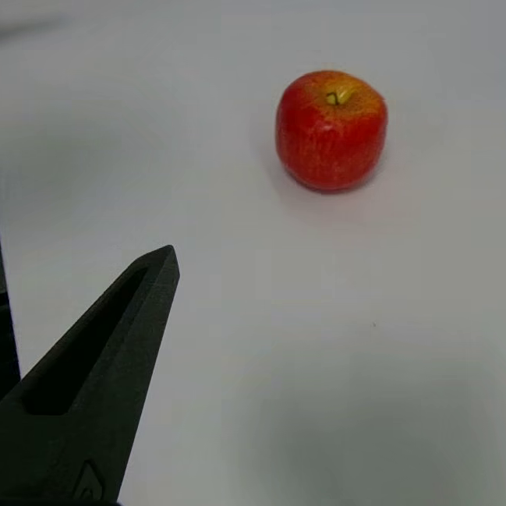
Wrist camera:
**Measure the width of the apple @ (333, 110) from the image. Answer in millimeters. No need to be exact. Just the number.**
72

